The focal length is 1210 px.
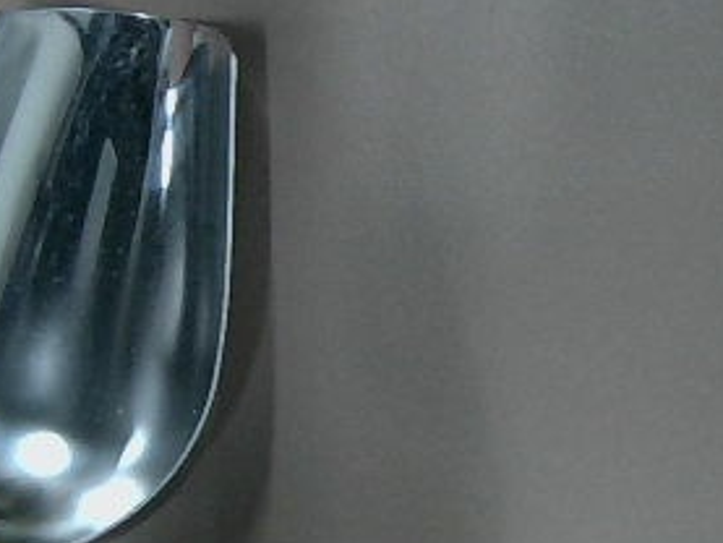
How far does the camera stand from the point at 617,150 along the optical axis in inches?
12.19

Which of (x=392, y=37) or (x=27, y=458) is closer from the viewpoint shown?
(x=27, y=458)

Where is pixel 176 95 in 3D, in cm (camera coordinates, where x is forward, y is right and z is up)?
(31.8, -4.7, 4.5)

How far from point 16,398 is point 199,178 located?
0.07 meters

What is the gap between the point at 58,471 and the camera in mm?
294

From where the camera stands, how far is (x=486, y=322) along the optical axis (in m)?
0.31

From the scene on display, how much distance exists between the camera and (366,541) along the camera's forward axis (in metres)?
0.32

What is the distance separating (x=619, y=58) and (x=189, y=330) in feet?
0.43

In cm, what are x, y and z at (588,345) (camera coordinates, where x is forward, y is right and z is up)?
(30.8, 5.9, -1.9)

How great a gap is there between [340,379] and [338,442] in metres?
0.02

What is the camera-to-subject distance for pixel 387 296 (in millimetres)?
320

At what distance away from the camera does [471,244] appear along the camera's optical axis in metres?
0.32

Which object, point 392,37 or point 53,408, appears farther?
point 392,37

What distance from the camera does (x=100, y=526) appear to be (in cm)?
29.3

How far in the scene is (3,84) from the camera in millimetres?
316

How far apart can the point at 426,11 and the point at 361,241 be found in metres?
0.06

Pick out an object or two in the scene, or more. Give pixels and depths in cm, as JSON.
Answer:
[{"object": "steel scoop", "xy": [37, 327], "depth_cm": 29.8}]
